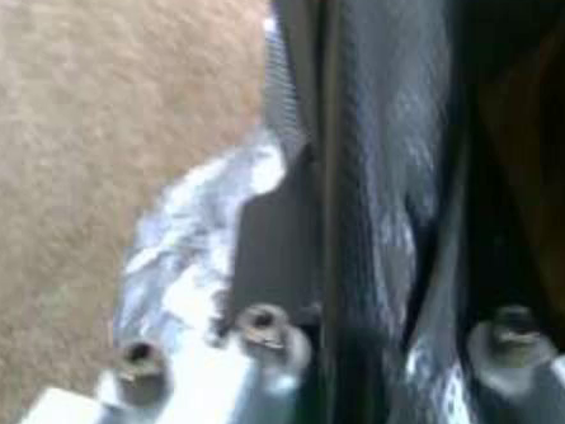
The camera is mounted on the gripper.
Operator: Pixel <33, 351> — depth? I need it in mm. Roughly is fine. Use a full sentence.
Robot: In camera coordinates, pixel <33, 351> has a depth of 298 mm.
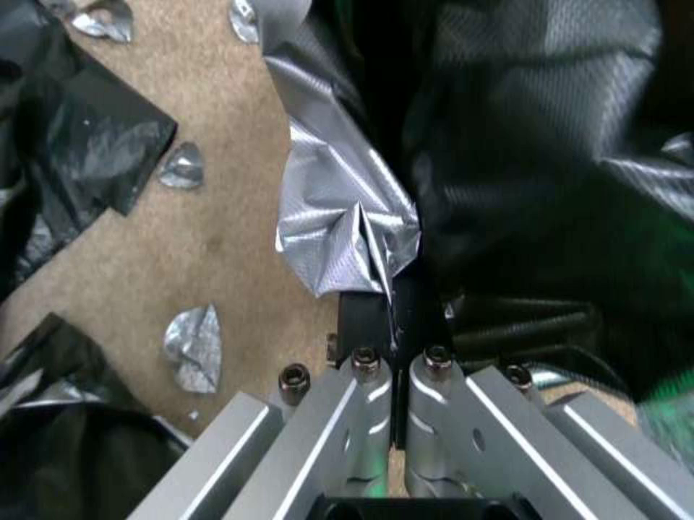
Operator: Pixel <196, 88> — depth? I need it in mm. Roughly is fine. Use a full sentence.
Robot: In camera coordinates, pixel <196, 88> has a depth of 390 mm.
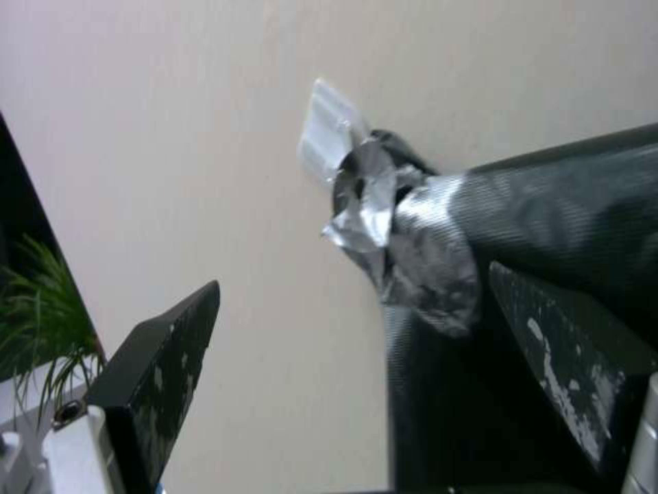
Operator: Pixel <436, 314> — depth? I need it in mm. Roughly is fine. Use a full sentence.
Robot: In camera coordinates, pixel <436, 314> has a depth of 142 mm.
